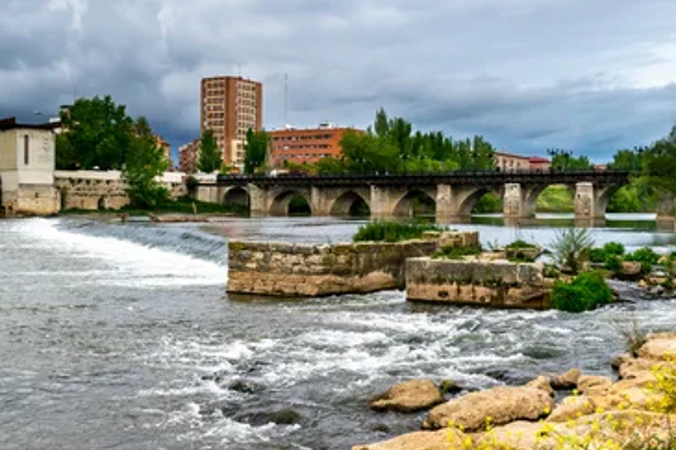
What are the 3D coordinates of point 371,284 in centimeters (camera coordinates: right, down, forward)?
(78, 143, 1997)

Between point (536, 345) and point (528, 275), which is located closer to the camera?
point (536, 345)

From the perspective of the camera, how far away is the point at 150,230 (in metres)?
45.1

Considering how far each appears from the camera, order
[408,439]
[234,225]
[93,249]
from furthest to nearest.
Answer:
[234,225], [93,249], [408,439]

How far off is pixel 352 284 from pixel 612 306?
569cm

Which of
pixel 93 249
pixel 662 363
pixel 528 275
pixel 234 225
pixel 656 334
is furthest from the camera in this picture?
pixel 234 225

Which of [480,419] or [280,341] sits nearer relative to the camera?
[480,419]

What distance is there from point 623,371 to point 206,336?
703 cm

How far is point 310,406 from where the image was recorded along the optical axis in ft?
32.7

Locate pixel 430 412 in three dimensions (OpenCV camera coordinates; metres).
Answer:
(1.01, 2.06, 9.22)

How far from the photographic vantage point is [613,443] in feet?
20.3

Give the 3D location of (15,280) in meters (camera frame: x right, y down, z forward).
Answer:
(-9.63, 1.67, 23.92)

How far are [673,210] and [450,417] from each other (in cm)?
5814

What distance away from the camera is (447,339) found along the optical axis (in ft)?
46.1

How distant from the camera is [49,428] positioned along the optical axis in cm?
902

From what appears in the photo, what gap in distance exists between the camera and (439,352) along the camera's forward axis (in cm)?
1298

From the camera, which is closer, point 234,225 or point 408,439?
point 408,439

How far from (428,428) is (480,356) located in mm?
3975

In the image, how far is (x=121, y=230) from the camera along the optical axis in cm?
4814

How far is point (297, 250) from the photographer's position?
19.6 m

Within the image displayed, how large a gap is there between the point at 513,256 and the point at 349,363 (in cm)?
918

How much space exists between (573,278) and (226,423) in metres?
10.8

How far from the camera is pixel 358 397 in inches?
410
